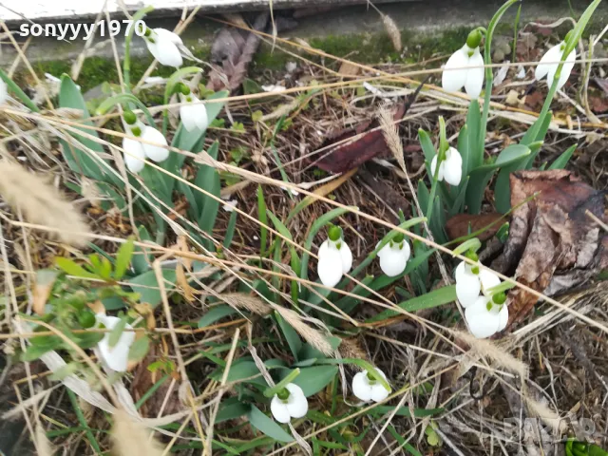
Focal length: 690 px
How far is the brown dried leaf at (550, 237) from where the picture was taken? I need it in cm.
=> Its depth is about 31.4 cm.
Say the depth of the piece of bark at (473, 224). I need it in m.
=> The depth is 0.332 m.
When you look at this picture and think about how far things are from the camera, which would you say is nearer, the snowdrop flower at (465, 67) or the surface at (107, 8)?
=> Should be the snowdrop flower at (465, 67).
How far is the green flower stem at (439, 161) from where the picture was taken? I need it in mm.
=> 296 mm, roughly.
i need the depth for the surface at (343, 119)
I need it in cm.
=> Maybe 39.7 cm.
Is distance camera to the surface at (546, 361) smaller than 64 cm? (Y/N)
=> Y.
